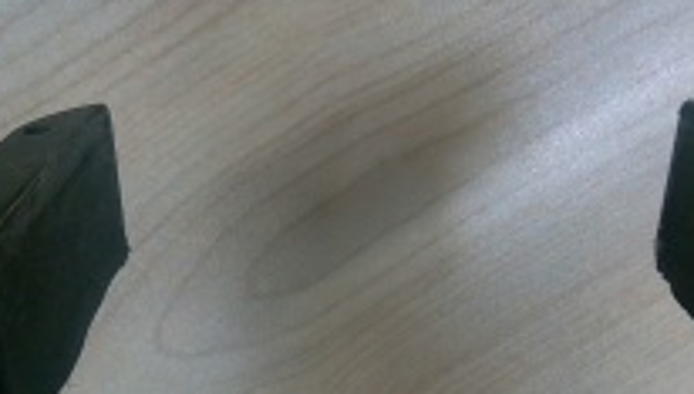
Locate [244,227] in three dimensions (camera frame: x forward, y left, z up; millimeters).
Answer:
(141, 20, -6)

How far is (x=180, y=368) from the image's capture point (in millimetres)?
147

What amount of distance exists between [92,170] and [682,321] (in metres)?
0.119

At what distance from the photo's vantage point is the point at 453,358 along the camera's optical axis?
0.488 feet

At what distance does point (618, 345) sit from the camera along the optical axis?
14.9 centimetres

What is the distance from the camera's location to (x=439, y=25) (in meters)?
0.134

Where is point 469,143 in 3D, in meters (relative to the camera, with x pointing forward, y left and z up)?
(0.139, -0.023, 0.010)

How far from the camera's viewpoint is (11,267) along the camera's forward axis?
0.070 meters

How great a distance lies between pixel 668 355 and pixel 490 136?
0.059 metres

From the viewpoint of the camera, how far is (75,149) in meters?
0.087

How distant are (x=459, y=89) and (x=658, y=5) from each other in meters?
0.040

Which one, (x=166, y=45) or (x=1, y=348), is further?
(x=166, y=45)

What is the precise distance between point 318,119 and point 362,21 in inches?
0.78

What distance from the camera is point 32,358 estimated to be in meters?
0.075

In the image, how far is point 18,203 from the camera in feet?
0.244

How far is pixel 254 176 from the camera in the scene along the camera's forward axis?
0.455ft

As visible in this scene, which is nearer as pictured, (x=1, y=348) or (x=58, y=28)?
(x=1, y=348)

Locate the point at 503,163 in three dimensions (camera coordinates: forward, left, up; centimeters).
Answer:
(14.0, -3.0, 0.7)

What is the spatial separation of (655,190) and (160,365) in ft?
0.339
